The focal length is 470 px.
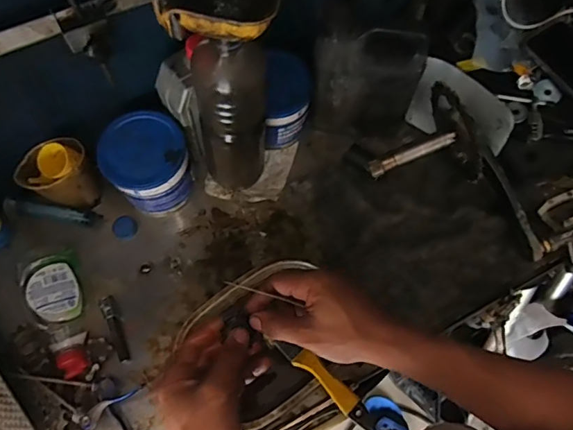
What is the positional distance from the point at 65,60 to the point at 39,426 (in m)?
0.393

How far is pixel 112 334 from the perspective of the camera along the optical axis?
57.6 centimetres

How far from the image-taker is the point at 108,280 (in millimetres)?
615

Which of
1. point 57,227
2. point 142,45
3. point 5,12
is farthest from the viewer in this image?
point 57,227

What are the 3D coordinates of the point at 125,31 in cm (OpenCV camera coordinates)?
(-17.5, -19.9, 52.1)

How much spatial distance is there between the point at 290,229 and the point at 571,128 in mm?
394

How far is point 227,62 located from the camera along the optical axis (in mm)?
456

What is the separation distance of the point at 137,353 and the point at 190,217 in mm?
189

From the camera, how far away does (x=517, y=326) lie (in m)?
1.039

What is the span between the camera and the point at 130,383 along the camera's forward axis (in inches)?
22.13

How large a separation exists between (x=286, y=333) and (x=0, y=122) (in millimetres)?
396

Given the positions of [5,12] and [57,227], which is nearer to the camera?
[5,12]

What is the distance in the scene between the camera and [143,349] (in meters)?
0.575

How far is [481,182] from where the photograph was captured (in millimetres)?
630

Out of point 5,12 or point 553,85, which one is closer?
point 5,12

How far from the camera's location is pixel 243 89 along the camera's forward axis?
1.579 feet

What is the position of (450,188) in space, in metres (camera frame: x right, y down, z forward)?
(0.226, -0.036, 0.646)

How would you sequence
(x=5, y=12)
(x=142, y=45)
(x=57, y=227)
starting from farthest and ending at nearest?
(x=57, y=227) > (x=142, y=45) > (x=5, y=12)

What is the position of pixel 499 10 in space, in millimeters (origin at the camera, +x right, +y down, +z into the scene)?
(294, -283, 653)

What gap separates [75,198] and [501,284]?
0.556 m

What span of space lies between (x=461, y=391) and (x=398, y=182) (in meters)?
0.323

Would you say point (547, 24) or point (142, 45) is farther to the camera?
point (547, 24)

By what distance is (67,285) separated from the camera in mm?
570
